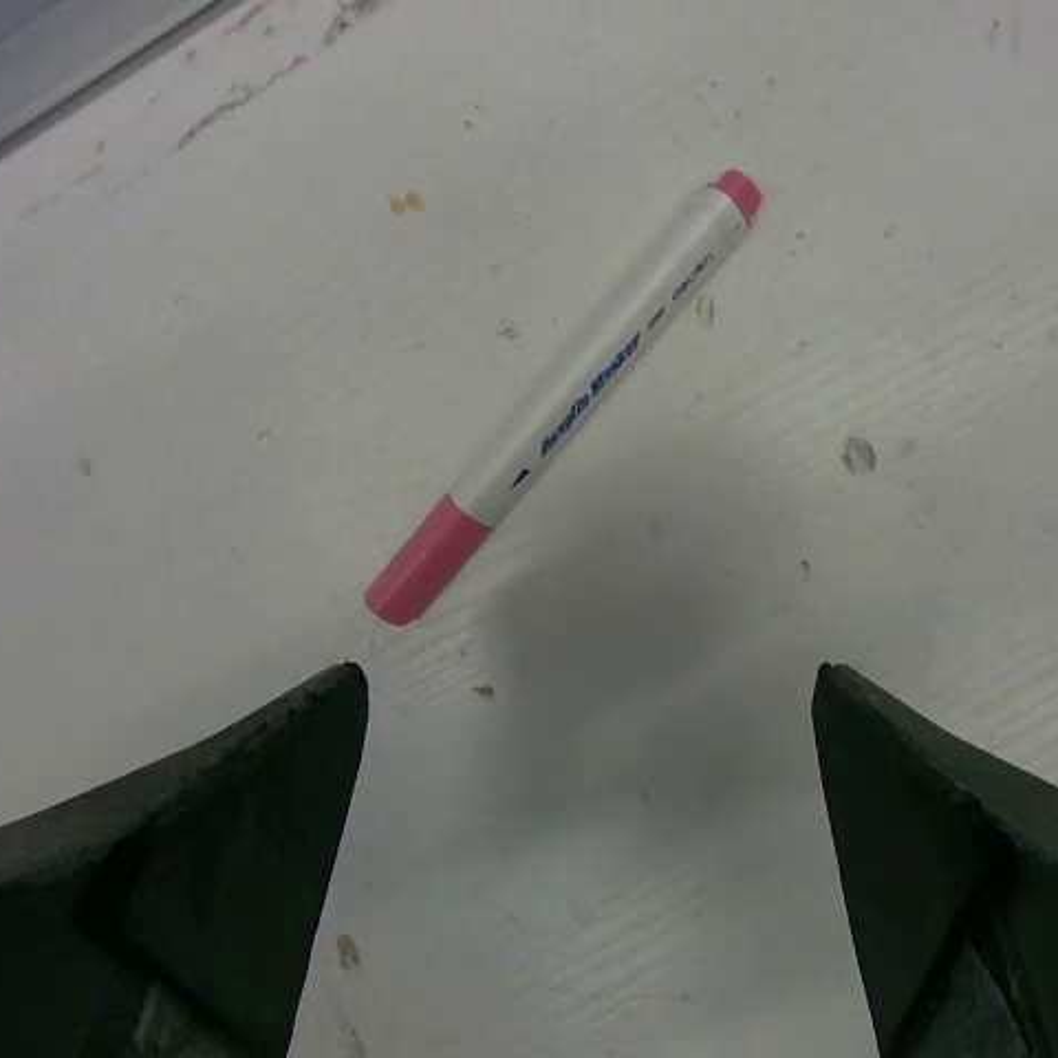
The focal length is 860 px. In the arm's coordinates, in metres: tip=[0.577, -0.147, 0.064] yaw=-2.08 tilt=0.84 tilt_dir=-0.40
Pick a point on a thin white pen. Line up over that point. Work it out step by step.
Thin white pen: at (591, 375)
Going straight down, the gripper lands at: (635, 645)
Offset right in the picture ≈ -0.008 m
Offset up in the picture ≈ 0.058 m
Picture right, in the arm's axes = (cos(yaw), sin(yaw)) = (cos(-2.08), sin(-2.08)) = (-0.487, -0.873)
Picture up, in the arm's axes = (-sin(yaw), cos(yaw)) = (0.873, -0.487)
Move = offset right × picture right + offset up × picture up = -0.008 × (-0.487, -0.873) + 0.058 × (0.873, -0.487) = (0.055, -0.021) m
New position = tip + move = (0.577, -0.147) + (0.055, -0.021) = (0.632, -0.168) m
Distance to move = √(0.055² + (-0.021)²) = 0.059 m
Lined up already (within 0.02 m)? 0.059 ≥ 0.02, so no
